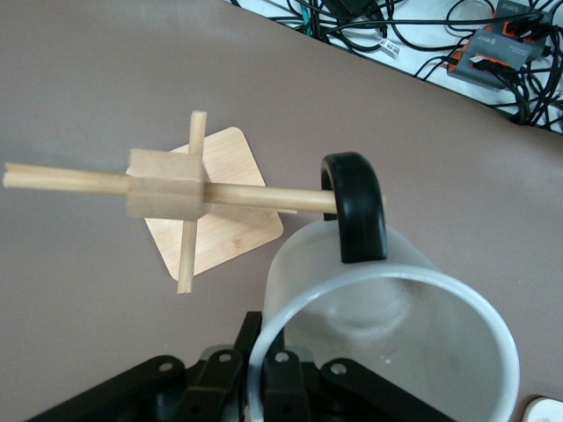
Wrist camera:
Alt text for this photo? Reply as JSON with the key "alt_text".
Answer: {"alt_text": "A black gripper holds a white mug with a black handle beside a wooden peg rack on a greyish-brown table, with cables in the background."}
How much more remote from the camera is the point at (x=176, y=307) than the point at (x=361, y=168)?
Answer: approximately 333 mm
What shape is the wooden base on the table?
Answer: Square with rounded corners
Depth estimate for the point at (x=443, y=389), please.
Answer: approximately 150 mm
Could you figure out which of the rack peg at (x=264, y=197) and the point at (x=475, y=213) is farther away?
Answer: the point at (x=475, y=213)
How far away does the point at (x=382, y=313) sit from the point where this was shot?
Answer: approximately 194 mm
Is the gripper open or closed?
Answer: The gripper is closed on the rim of the mug.
